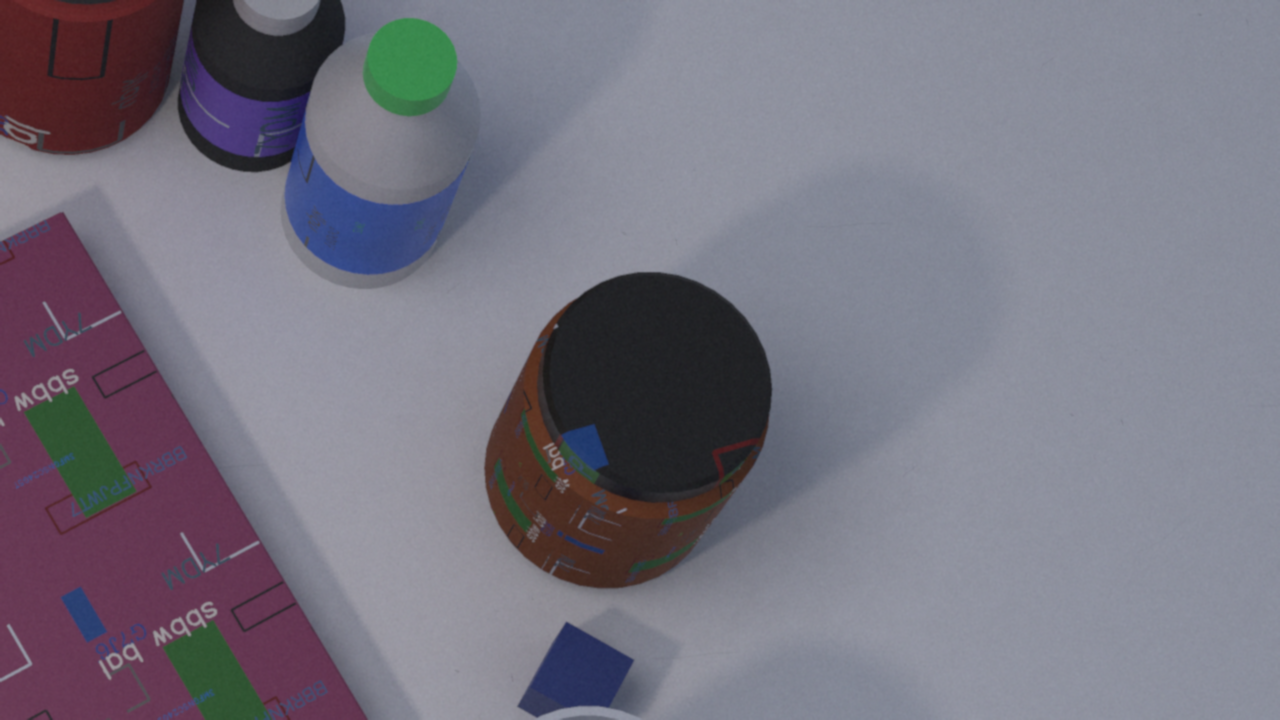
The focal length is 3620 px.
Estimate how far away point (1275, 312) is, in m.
1.385
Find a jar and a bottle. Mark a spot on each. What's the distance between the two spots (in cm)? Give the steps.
Jar: at (628, 429), depth ≈ 119.7 cm
Bottle: at (380, 155), depth ≈ 121.8 cm
Offset in the image plane ≈ 12.4 cm
Depth offset = 121.8 − 119.7 = 2.1 cm
Straight-line distance = √(offset in the image plane² + depth offset²) = √(12.4² + 2.1²) = 12.6 cm
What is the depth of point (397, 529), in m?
1.287
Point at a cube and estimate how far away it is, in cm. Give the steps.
Position in the image: (575, 674)
Edges: (541, 664), (611, 702)
Span in the image = √((611 − 541)² + (702 − 664)²) = 80 px
Physical span ≈ 2.8 cm
Depth = focal length × physical span ÷ span in the image = 3620 × 2.8 ÷ 80 = 126.7 cm
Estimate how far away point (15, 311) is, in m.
1.255
